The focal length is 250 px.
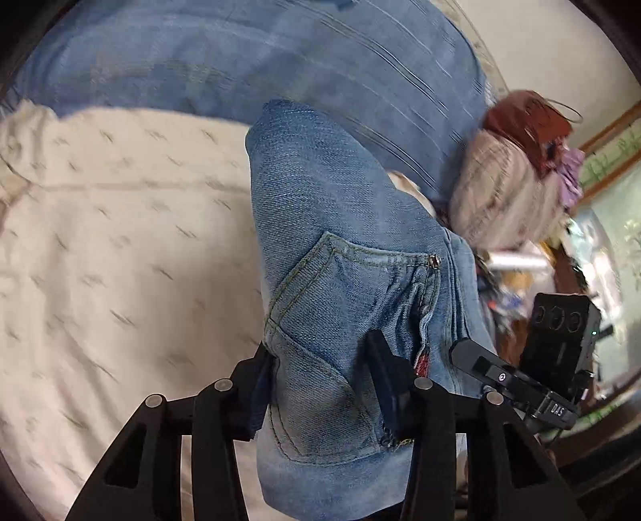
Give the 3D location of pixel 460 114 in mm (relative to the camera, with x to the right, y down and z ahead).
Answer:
(261, -292, 348)

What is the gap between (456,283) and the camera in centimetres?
13.9

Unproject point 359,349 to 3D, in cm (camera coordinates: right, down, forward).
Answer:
(1.5, 3.3, 9.7)

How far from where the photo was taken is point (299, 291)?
0.309 ft

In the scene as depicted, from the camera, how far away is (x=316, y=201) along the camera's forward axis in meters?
0.103

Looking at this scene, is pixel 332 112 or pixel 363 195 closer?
pixel 363 195

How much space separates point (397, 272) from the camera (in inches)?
4.56

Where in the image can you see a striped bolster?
(505, 188)

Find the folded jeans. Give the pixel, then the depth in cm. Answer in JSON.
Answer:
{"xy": [345, 257], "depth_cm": 10.2}

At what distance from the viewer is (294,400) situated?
8.7 centimetres

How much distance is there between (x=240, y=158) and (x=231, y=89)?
0.106 m

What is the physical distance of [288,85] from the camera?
0.236 metres

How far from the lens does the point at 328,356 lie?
0.090 meters

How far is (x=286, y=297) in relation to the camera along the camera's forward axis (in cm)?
9.4

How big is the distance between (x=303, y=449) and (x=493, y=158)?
2.027 ft

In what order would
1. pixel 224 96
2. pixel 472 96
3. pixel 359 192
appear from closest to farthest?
pixel 359 192 → pixel 224 96 → pixel 472 96

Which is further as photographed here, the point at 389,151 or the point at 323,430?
the point at 389,151

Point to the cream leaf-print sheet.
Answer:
(120,249)

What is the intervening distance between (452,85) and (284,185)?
42.9 cm

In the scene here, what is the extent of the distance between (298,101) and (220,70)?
106mm
